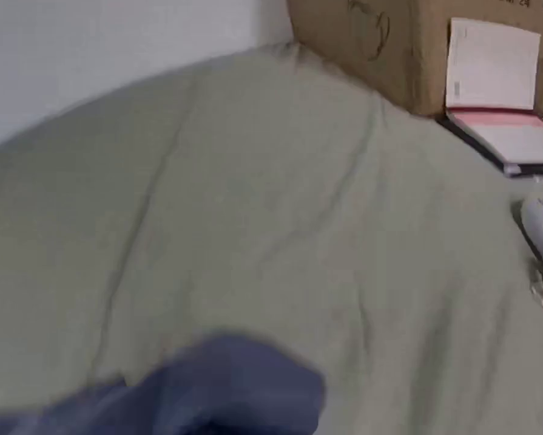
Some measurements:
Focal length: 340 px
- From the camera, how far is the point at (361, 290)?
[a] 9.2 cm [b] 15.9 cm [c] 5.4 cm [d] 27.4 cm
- [d] 27.4 cm
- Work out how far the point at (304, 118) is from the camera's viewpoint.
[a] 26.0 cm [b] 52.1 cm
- [b] 52.1 cm
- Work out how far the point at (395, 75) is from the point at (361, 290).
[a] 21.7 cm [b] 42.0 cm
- [b] 42.0 cm
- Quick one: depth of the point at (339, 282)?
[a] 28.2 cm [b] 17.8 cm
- [a] 28.2 cm
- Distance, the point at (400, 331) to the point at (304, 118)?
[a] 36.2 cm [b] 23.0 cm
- [a] 36.2 cm
